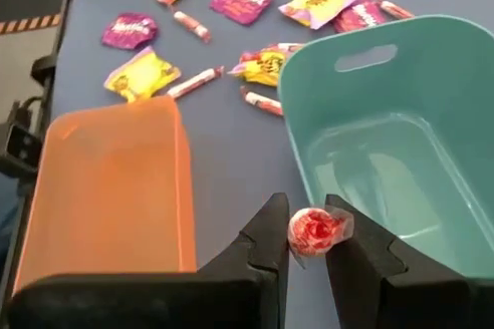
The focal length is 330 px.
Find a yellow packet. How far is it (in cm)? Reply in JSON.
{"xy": [143, 76], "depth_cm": 39.9}
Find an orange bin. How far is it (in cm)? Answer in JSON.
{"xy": [109, 227], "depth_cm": 32.4}
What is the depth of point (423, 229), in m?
0.307
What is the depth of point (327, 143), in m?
0.357
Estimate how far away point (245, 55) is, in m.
0.397
